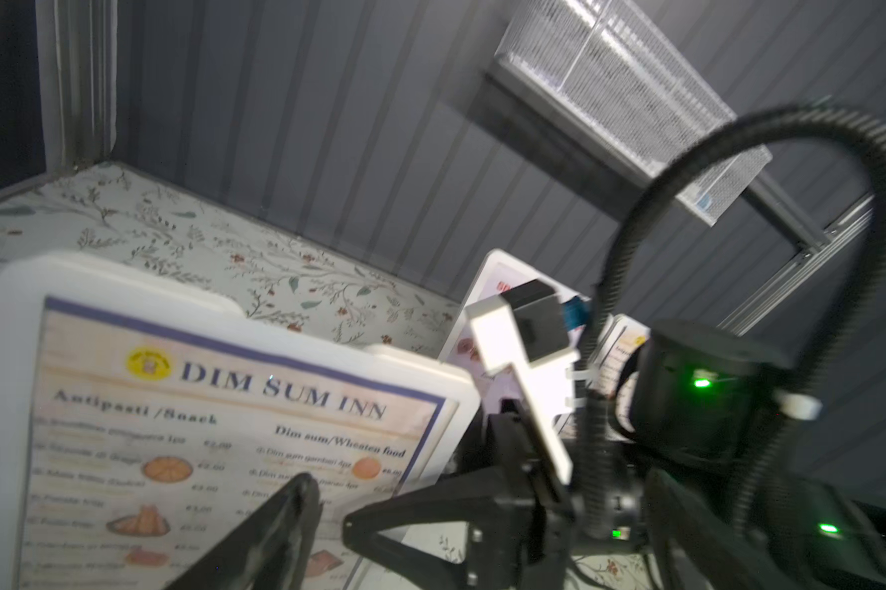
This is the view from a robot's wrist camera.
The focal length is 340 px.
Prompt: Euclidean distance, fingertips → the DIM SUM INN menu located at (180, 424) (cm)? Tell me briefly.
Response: Roughly 12 centimeters.

